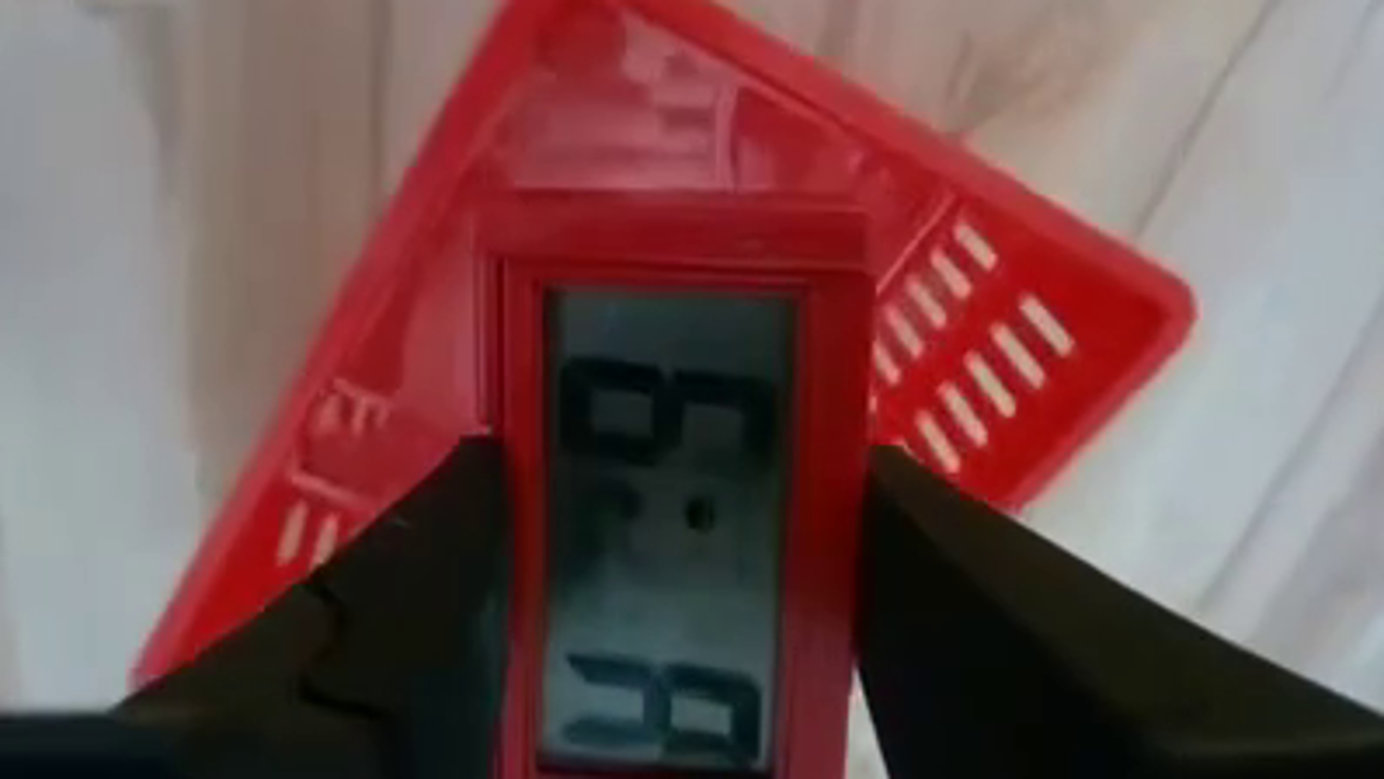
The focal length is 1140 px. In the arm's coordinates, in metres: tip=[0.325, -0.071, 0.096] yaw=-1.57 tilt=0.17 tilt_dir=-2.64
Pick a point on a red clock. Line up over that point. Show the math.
Red clock: pixel (669, 579)
Going straight down, the gripper lands at: (683, 494)
Offset right in the picture ≈ -0.003 m
Offset up in the picture ≈ 0.000 m
Picture right, in the arm's axes = (cos(yaw), sin(yaw)) = (cos(-1.57), sin(-1.57)) = (0.001, -1.000)
Picture up, in the arm's axes = (-sin(yaw), cos(yaw)) = (1.000, 0.001)
Move = offset right × picture right + offset up × picture up = -0.003 × (0.001, -1.000) + 0.000 × (1.000, 0.001) = (0.000, 0.003) m
New position = tip + move = (0.325, -0.071) + (0.000, 0.003) = (0.325, -0.068) m
Distance to move = √(0.000² + 0.003²) = 0.003 m
Lined up to begin with (within 0.02 m)? 0.003 < 0.02, so yes
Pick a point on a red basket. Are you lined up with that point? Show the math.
Red basket: pixel (1041, 346)
Going straight down, the gripper lands at: (683, 494)
Offset right in the picture ≈ 0.070 m
Offset up in the picture ≈ -0.025 m, ignoring height (the point only appears above the landing spot because of the viewpoint)
Picture right, in the arm's axes = (cos(yaw), sin(yaw)) = (cos(-1.57), sin(-1.57)) = (0.001, -1.000)
Picture up, in the arm's axes = (-sin(yaw), cos(yaw)) = (1.000, 0.001)
Move = offset right × picture right + offset up × picture up = 0.070 × (0.001, -1.000) + (-0.025) × (1.000, 0.001) = (-0.025, -0.070) m
New position = tip + move = (0.325, -0.071) + (-0.025, -0.070) = (0.300, -0.141) m
Distance to move = √((-0.025)² + (-0.070)²) = 0.074 m
Lined up (within 0.02 m)? 0.074 ≥ 0.02, so no
